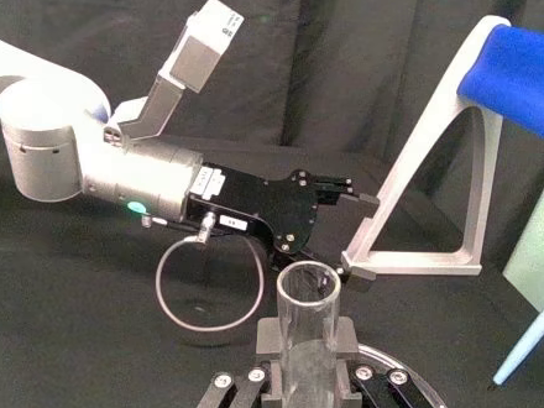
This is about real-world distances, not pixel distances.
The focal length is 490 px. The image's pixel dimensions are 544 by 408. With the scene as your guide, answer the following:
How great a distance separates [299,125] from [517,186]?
41.4 centimetres

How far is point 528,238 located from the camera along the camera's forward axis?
922 mm

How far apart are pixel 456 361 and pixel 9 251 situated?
0.423 meters

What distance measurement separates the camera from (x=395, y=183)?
0.493 meters

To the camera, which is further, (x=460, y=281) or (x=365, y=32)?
(x=365, y=32)

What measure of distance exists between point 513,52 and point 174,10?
49.6cm

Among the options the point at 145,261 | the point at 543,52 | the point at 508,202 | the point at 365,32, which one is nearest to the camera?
the point at 543,52

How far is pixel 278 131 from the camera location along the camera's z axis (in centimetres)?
82.8

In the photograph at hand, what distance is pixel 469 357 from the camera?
1.470ft

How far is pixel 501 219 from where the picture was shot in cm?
92.2

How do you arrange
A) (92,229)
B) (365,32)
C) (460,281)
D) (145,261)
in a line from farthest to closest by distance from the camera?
(365,32)
(460,281)
(92,229)
(145,261)

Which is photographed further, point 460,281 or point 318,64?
point 318,64

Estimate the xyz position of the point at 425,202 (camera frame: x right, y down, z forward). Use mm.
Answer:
(232, -3, 737)

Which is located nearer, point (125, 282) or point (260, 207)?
point (260, 207)

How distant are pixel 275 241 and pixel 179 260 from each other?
0.166 m

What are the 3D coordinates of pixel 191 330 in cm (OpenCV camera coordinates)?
(-6.7, 10.5, 41.0)

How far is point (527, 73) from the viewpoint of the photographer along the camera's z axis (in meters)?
0.377

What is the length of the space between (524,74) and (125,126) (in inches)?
12.18

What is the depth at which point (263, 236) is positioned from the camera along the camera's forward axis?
37.3 centimetres

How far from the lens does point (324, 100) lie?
32.33 inches

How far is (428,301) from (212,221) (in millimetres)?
272

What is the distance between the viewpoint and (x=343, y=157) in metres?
0.845

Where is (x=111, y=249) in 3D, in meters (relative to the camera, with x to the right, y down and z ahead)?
(-0.160, 0.045, 0.488)
